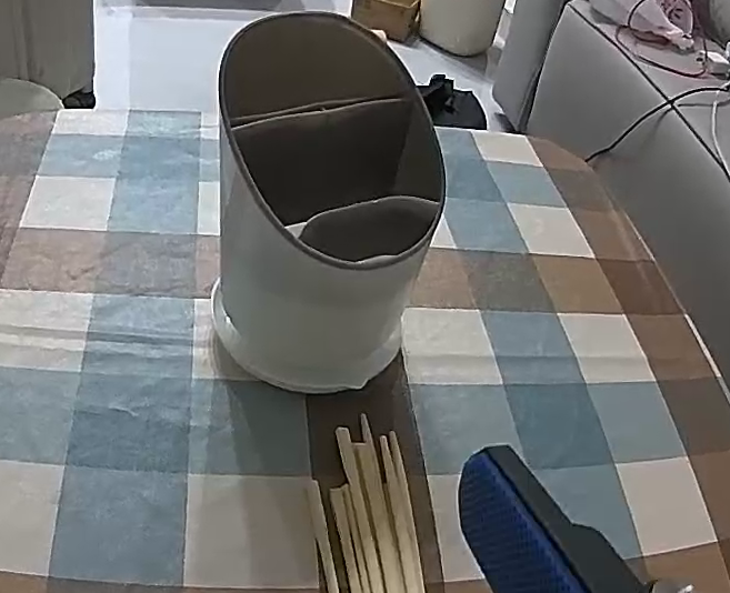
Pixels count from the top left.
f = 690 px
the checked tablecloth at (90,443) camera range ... 286 millimetres
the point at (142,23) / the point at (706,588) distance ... 1541 millimetres
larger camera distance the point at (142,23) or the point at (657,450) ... the point at (142,23)
